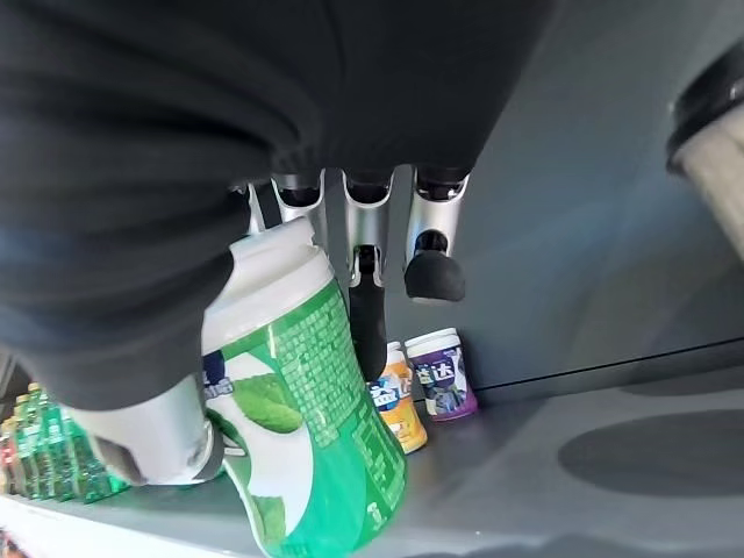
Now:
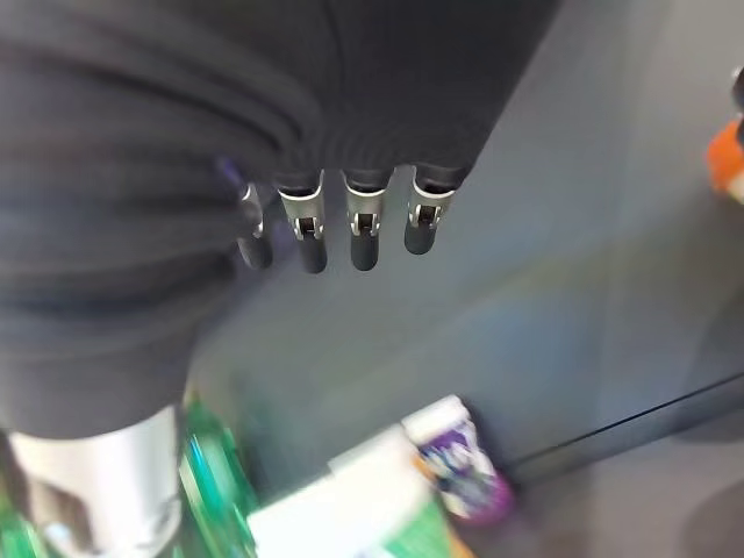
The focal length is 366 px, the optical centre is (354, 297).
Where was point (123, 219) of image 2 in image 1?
on the gripper
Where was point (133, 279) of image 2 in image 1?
on the gripper
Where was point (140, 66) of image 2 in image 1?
on the gripper
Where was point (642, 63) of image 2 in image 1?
[689, 33]
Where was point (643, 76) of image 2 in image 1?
[687, 47]
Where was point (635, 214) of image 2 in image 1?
[646, 184]
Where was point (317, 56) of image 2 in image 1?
on the gripper
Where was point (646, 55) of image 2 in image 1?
[695, 26]
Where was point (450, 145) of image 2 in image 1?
on the gripper
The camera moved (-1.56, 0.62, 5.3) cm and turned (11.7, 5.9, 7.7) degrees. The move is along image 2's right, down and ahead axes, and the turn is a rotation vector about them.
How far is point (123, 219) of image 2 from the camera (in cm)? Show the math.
Match in image 1: it moves with the camera, so can't triangulate
Depth by eye ≈ 4.8 cm
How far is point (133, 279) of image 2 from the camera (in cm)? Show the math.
Match in image 1: it moves with the camera, so can't triangulate
Depth by eye ≈ 5.4 cm
